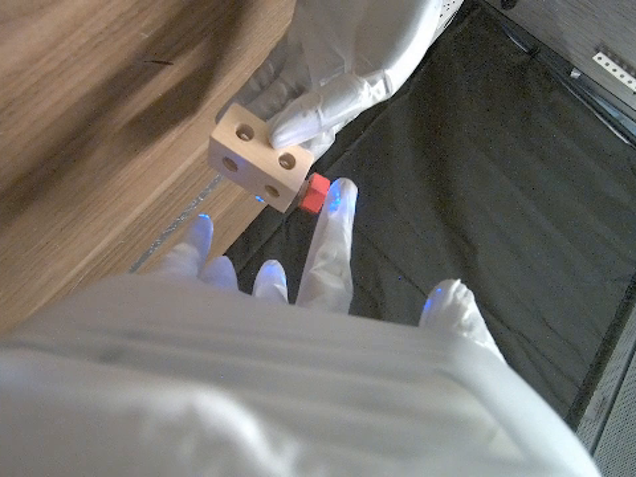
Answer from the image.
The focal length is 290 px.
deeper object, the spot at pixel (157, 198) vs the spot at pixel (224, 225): the spot at pixel (224, 225)
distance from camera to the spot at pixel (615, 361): 745mm
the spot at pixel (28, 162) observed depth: 179mm
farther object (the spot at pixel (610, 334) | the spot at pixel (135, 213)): the spot at pixel (610, 334)
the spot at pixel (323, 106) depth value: 188mm
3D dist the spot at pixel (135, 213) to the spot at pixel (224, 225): 240mm
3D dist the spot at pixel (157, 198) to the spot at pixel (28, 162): 138mm
